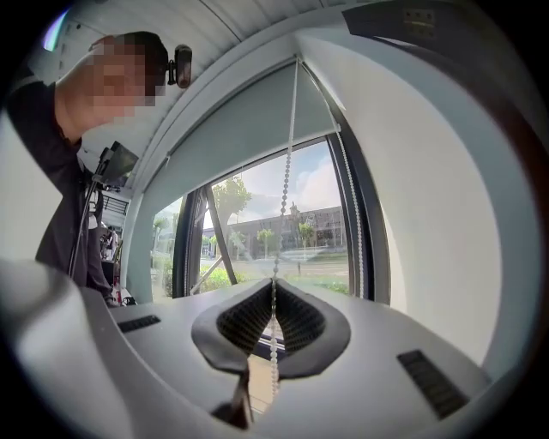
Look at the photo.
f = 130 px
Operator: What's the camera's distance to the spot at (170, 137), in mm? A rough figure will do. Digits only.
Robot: 1143
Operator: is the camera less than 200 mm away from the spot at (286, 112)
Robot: nope
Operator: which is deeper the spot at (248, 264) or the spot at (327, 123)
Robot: spot at (248, 264)
